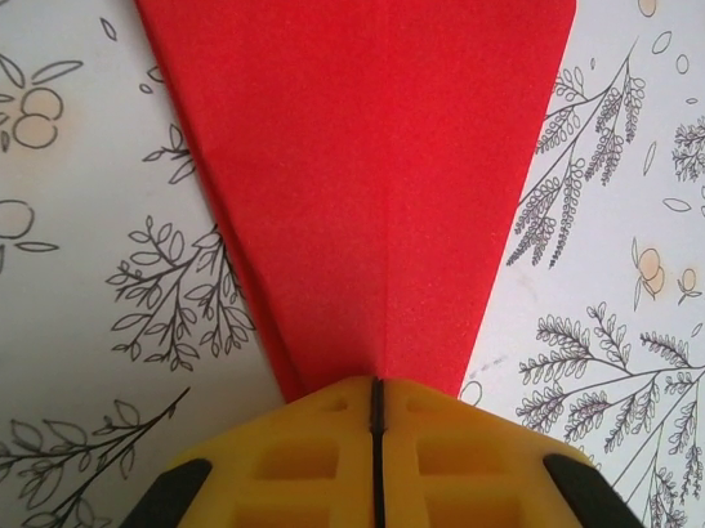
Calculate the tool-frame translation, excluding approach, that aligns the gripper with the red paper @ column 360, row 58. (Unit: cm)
Left by 0.3 cm and up by 5.8 cm.
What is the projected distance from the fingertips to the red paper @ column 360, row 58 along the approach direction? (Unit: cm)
Roughly 2.6 cm.
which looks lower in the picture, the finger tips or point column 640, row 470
Point column 640, row 470.
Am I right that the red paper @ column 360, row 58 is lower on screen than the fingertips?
No.
